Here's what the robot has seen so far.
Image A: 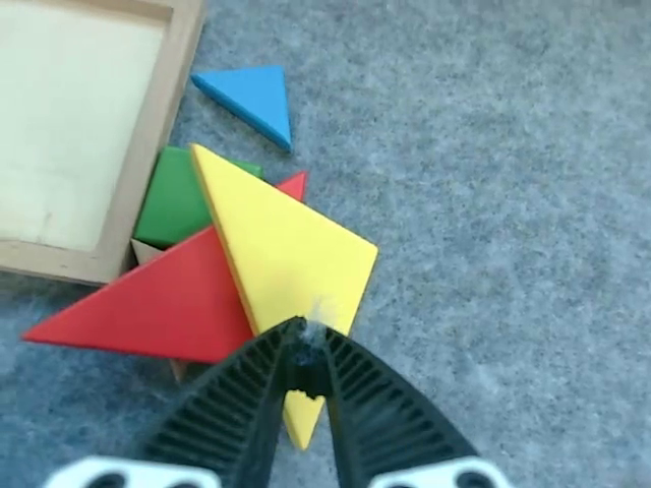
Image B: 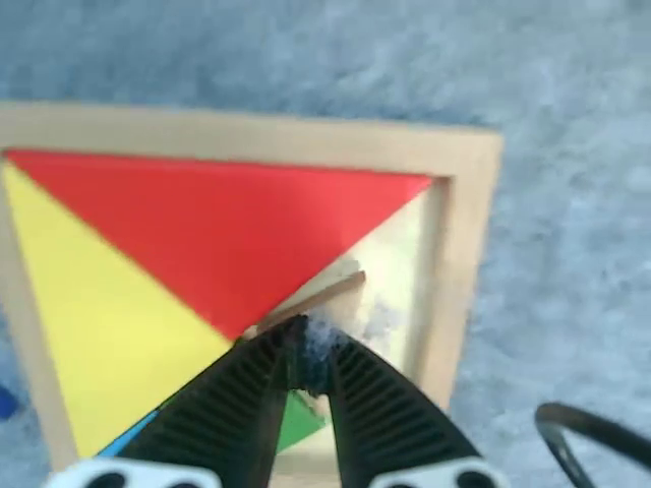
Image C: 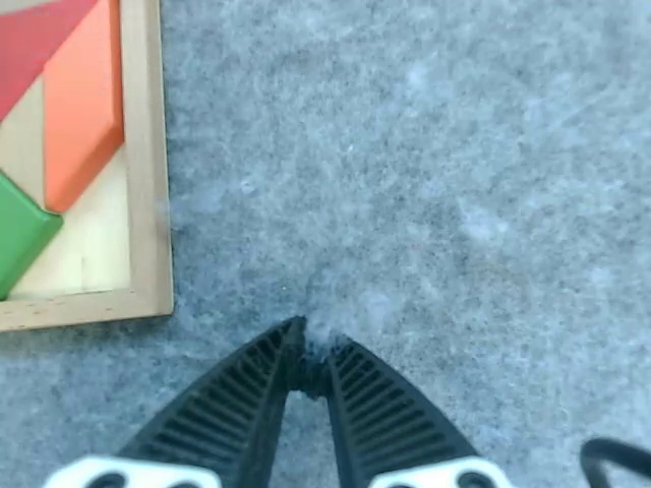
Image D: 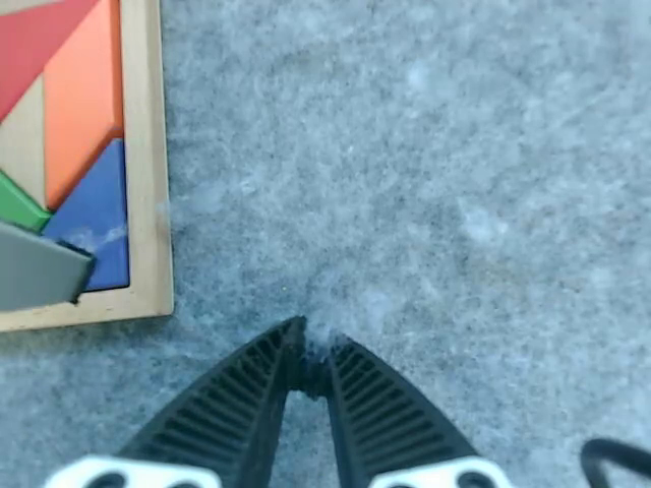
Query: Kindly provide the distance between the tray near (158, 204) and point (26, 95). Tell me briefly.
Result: I'd say 6.1 centimetres.
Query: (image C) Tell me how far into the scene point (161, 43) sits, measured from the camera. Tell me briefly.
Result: It's 15.6 centimetres away.
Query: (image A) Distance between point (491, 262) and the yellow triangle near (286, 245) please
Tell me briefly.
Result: It's about 7.6 centimetres.
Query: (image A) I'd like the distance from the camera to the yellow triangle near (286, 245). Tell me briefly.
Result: Maybe 14.5 centimetres.
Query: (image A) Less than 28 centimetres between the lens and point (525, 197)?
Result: Yes.
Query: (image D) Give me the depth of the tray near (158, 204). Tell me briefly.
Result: It's 14.4 centimetres away.
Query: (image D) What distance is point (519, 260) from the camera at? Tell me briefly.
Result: Maybe 13.0 centimetres.
